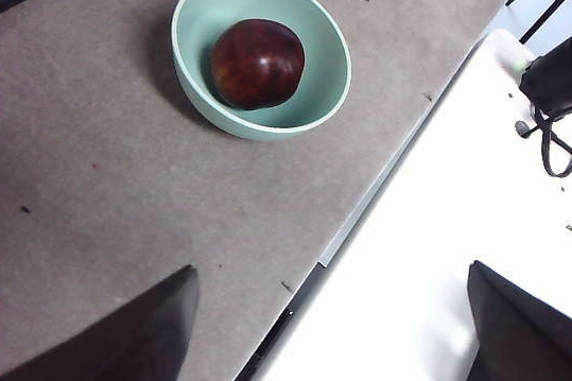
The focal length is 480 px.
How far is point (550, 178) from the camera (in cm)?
47.2
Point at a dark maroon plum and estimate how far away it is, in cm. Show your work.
Pixel: (257, 56)
Endpoints: (210, 64), (302, 64)
Span in the image = 302 - 210 = 92 px
True span: about 6.1 cm
Depth = focal length * true span / span in the image = 480 * 6.1 / 92 = 31.8 cm
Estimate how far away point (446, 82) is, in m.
0.459
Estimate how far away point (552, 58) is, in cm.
46.5
